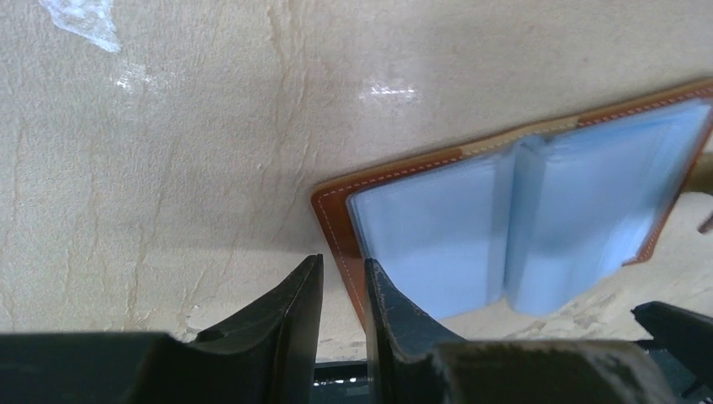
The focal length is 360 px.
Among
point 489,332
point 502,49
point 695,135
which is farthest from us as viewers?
point 489,332

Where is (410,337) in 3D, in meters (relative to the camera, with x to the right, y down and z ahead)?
(0.010, 0.026, 0.071)

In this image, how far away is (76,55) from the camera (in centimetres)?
9.6

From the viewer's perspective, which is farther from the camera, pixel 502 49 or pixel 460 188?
pixel 460 188

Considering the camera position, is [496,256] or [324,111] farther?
[496,256]

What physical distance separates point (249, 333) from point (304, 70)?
0.247ft

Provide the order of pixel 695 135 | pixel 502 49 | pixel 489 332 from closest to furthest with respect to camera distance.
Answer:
pixel 502 49
pixel 695 135
pixel 489 332

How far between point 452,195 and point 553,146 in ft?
0.127

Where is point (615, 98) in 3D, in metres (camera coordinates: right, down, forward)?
(0.094, -0.040, 0.132)

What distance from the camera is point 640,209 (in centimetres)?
15.7

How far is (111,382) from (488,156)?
0.125 meters

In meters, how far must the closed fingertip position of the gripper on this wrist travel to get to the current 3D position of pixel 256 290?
0.047

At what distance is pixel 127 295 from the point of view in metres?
0.155

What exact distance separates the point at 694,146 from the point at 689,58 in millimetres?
35

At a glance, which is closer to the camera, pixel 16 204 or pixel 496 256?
pixel 16 204

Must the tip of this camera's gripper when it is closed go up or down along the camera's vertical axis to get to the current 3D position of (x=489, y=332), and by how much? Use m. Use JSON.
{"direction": "down", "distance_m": 0.056}

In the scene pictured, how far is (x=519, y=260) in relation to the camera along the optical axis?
162 mm

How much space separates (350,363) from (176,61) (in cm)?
19.0

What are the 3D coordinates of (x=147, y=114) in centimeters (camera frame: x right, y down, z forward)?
(-6.5, -2.7, 10.9)

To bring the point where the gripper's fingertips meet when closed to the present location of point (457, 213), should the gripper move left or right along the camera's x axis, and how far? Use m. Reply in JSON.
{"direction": "right", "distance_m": 0.046}

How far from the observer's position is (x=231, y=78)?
10.6 cm

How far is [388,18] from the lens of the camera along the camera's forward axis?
103 millimetres

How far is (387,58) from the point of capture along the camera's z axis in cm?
11.0

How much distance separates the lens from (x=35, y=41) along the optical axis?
9.3 cm

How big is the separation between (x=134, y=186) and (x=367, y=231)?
3.31 inches

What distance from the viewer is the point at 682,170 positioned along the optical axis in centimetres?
14.9

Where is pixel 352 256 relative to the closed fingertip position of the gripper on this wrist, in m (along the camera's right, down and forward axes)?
(0.004, -0.003, 0.006)
